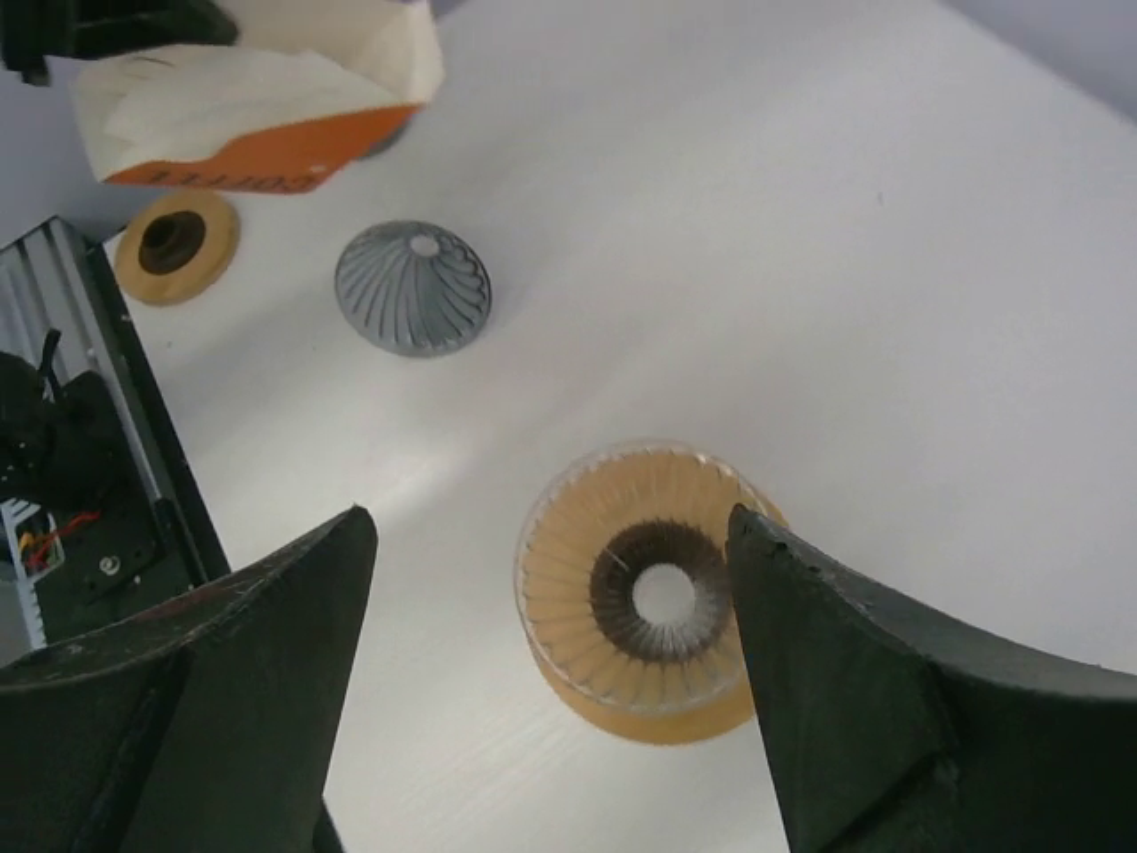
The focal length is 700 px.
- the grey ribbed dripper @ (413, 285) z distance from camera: 499mm
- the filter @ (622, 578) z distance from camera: 297mm
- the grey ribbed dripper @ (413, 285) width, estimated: 112mm
